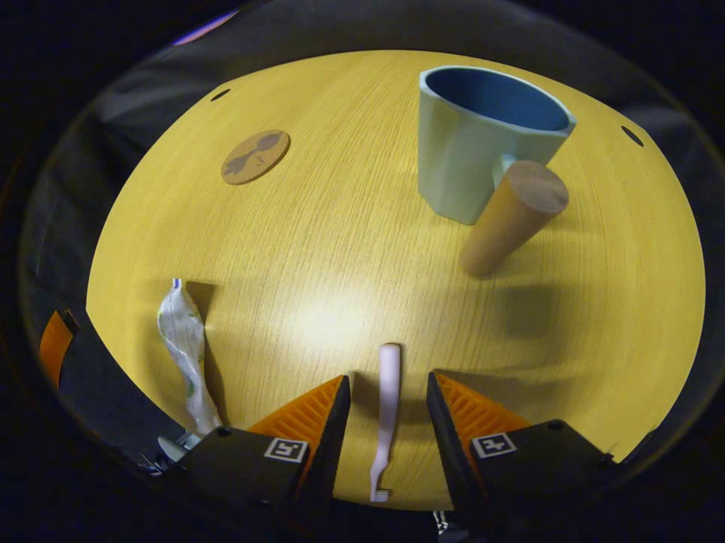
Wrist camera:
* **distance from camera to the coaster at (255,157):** 8.3 inches
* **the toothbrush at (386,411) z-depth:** 5.4 inches
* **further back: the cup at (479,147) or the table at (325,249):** the table
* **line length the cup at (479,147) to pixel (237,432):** 6.6 inches
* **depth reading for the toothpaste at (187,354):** 6.0 inches
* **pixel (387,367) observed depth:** 5.7 inches
